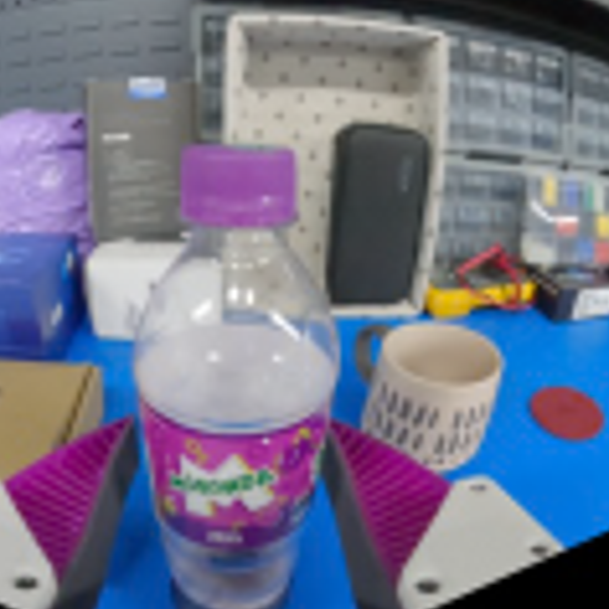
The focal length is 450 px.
The distance between the camera and the spot at pixel column 503, row 394 comes out to 42 centimetres.
Behind the spot at pixel column 239, row 534, at a greater camera distance, sits the spot at pixel column 441, row 74, by 31 centimetres.
Subtracting the depth of the spot at pixel column 255, row 523 from that of the spot at pixel column 456, row 374 gives 23 centimetres.
